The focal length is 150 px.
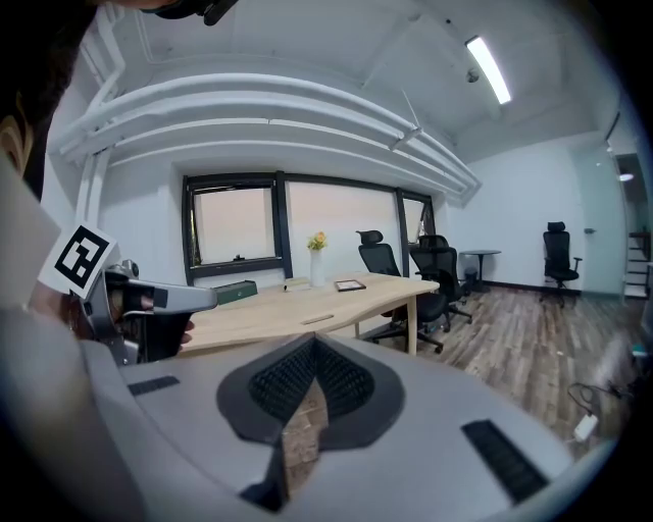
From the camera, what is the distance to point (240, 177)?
123.6 centimetres

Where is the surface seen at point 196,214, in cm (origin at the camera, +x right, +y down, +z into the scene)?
(-117.0, -43.7, 120.9)

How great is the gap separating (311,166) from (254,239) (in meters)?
0.902

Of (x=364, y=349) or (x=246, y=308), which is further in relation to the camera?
(x=246, y=308)

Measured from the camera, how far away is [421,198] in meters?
2.208

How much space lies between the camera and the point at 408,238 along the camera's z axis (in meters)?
2.209

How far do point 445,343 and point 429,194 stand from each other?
233.3 cm

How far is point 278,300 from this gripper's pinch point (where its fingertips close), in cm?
67.2

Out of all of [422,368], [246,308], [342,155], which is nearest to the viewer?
[422,368]

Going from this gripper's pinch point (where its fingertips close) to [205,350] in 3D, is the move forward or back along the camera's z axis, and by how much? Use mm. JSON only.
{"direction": "forward", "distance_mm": 245}

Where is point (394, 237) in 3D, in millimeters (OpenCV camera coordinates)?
(1054, -326, 2017)

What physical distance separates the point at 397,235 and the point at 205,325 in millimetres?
2281

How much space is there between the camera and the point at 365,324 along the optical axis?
1.527 metres

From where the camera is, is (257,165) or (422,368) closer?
(422,368)

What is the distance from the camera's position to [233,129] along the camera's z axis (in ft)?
2.894

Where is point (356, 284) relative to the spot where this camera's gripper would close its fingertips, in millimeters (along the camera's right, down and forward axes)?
(222, 89, 755)

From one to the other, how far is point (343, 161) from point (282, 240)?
0.989 meters

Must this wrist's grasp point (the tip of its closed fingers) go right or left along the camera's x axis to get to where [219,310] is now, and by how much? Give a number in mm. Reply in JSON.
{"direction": "left", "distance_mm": 447}

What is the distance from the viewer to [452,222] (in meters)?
2.152

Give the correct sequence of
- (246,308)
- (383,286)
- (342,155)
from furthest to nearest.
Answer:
(342,155) > (383,286) > (246,308)

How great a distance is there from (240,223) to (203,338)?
4.056ft

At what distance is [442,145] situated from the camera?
1181 mm

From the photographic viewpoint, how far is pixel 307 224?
1569mm

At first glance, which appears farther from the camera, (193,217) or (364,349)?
(193,217)

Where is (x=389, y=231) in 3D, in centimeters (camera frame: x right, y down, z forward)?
(96.0, -38.9, 198.0)

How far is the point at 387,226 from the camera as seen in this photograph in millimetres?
1968

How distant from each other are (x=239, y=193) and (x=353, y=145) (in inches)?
48.04
